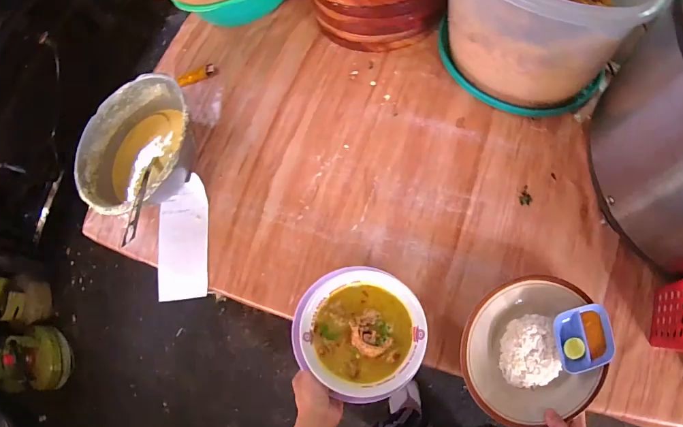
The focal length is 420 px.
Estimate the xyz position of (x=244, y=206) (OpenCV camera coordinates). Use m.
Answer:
(-0.155, -0.013, 0.654)

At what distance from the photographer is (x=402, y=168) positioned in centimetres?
62.9

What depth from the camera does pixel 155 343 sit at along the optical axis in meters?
1.45

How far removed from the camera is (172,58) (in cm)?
77.4

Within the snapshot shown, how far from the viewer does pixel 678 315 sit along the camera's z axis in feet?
1.36

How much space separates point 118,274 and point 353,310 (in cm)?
145.8

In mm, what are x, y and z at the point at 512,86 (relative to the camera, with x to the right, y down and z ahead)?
(240, -192, 557)

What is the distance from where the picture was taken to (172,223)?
0.67 meters

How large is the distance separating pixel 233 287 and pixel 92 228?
1.139ft

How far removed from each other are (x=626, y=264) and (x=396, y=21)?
20.77 inches

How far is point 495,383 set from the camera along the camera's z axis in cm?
50.0

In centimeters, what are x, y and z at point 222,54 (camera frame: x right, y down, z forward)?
(-24.1, -30.9, 75.7)

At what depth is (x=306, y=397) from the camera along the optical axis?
490 mm

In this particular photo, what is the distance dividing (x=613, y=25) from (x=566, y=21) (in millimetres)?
63

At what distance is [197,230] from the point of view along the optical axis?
0.66 m

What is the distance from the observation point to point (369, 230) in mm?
611

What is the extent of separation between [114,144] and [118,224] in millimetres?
143
